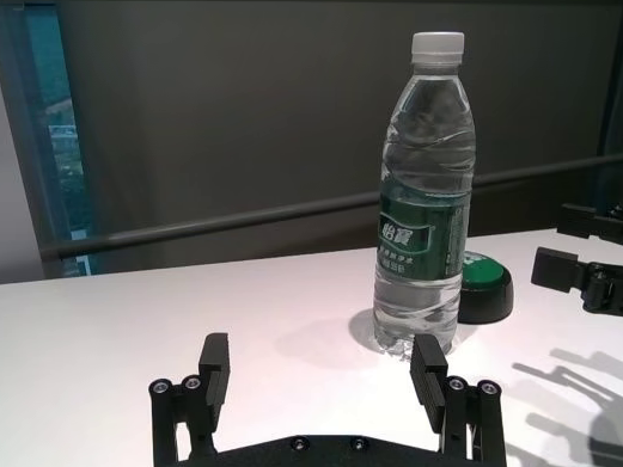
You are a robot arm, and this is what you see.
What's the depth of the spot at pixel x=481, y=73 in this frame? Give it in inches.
40.6
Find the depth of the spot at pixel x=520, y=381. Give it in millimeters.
331
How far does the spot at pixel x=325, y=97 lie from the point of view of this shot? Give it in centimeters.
93.5
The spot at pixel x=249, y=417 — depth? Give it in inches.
11.8
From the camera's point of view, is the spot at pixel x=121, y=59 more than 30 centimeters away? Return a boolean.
true
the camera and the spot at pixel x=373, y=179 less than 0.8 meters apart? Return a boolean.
false
